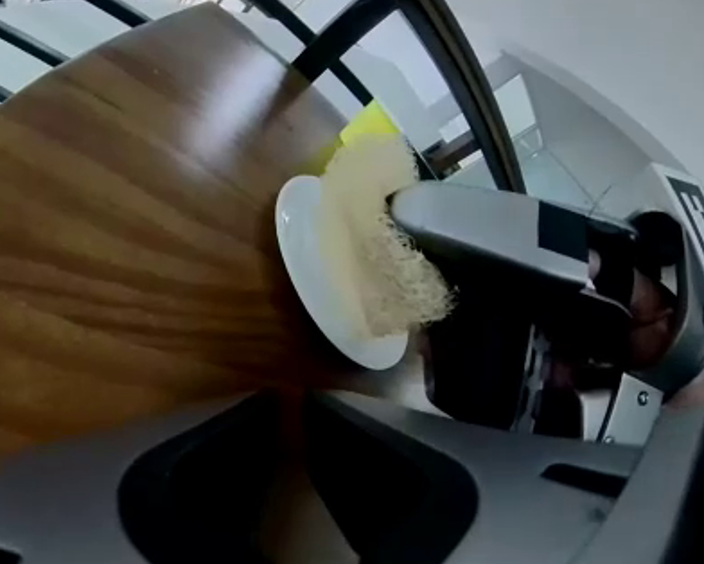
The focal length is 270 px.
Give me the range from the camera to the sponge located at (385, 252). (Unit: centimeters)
10.5 cm
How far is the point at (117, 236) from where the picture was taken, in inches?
2.9 in
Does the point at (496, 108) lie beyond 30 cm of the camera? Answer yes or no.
yes
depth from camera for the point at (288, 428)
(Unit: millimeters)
121 mm
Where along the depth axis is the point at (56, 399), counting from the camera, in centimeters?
4.4 cm
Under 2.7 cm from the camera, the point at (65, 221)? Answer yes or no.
no
